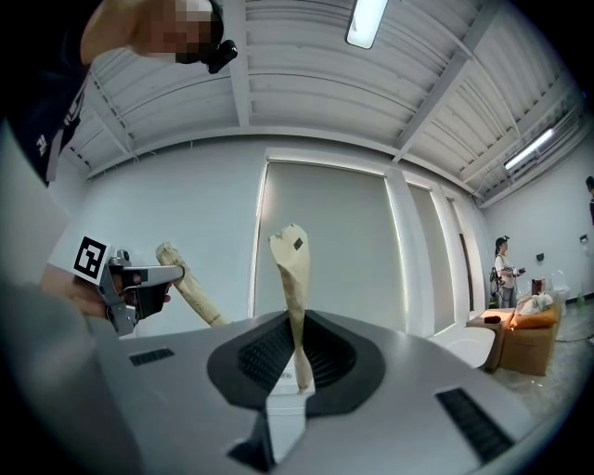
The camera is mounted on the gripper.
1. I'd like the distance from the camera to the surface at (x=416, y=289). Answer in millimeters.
1138 millimeters
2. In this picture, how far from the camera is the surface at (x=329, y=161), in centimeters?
158.5 centimeters
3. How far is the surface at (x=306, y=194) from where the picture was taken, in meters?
1.458 meters
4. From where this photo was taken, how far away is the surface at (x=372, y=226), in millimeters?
1433 millimeters
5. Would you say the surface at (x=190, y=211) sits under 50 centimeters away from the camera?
No
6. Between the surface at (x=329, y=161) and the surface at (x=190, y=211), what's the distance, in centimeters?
161.5 centimeters
